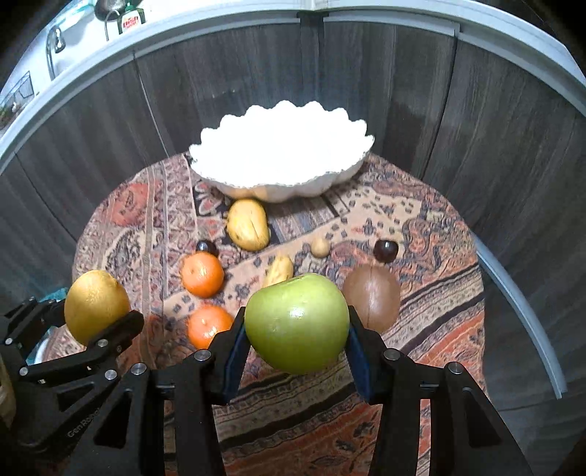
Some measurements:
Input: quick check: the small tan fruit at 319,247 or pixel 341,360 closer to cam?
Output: pixel 341,360
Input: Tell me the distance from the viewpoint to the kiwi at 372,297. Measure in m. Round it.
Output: 0.18
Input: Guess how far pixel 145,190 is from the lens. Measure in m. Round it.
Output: 0.36
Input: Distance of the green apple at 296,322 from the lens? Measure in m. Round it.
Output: 0.08
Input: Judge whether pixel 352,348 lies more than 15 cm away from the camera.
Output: nope
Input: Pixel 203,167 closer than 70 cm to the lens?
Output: yep
